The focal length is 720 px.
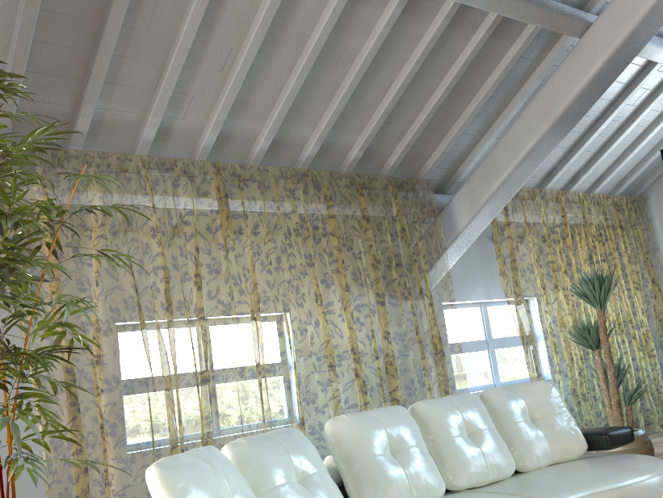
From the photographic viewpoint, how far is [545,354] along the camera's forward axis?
12.2m

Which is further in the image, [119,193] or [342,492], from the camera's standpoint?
[119,193]

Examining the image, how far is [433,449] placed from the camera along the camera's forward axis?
10.2 ft

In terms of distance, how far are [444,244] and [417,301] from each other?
3.21 feet

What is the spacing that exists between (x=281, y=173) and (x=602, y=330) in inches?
237

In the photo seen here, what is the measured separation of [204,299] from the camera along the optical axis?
10164mm

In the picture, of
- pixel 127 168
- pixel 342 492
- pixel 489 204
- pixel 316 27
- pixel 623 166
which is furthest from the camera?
pixel 127 168

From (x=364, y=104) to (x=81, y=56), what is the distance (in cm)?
206

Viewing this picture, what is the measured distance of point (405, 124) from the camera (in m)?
5.73

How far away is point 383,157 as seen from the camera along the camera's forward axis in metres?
5.96

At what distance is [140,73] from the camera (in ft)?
14.4

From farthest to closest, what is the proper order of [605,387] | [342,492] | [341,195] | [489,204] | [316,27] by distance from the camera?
[341,195] → [489,204] → [605,387] → [316,27] → [342,492]

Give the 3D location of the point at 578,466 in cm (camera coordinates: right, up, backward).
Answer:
(116, -101, -330)

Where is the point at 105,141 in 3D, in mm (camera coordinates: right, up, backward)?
(-1459, 696, -4695)

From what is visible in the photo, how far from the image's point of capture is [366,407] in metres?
13.1

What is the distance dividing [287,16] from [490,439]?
9.15ft

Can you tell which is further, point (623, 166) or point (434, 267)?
point (434, 267)

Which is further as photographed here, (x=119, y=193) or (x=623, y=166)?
(x=119, y=193)

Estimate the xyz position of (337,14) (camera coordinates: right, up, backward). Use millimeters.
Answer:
(42, 1470, -4508)

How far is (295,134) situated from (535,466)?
118 inches

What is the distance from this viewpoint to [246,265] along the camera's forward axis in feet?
32.5

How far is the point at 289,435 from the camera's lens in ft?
9.04

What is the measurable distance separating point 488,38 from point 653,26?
3.77ft
